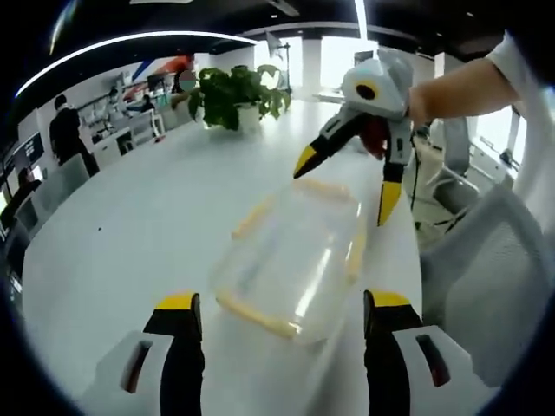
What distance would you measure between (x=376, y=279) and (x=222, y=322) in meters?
0.188

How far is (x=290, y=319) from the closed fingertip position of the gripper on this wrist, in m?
0.078

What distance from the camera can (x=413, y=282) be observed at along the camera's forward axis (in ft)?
0.604

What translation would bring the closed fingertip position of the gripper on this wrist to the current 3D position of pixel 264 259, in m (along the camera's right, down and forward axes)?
(-0.020, 0.015, 0.104)

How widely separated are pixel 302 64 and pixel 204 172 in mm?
5526

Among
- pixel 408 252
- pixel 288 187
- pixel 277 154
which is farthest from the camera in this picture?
pixel 277 154

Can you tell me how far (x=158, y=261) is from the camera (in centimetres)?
21.7

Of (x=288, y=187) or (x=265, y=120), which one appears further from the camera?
(x=265, y=120)

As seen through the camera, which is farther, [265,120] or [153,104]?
[153,104]

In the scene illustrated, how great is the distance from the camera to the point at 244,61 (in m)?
4.289

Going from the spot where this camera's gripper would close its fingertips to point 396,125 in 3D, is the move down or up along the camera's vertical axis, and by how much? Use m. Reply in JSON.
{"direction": "up", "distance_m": 0.148}

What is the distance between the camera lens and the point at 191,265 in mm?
217

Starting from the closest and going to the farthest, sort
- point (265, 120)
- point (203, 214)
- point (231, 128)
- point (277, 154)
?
point (203, 214) < point (277, 154) < point (231, 128) < point (265, 120)

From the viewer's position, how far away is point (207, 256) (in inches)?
9.04

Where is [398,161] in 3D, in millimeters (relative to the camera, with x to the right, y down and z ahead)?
(126, -51, 166)

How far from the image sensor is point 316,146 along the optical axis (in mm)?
235

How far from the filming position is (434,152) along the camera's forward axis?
9.432ft

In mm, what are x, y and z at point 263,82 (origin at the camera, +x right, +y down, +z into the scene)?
(-68, -446, 542)

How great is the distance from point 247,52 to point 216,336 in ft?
21.130

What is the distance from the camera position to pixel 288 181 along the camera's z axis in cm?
37.6

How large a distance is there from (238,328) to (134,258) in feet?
0.663

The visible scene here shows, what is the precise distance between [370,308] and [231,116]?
2.123 feet

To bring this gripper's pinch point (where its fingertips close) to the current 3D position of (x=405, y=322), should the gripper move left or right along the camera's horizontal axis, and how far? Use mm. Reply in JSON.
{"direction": "right", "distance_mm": 61}

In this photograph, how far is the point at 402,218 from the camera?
0.281 metres

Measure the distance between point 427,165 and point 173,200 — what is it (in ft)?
10.764

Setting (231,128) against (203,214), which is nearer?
(203,214)

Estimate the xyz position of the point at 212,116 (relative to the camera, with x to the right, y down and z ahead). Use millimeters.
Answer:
(-258, -342, 591)
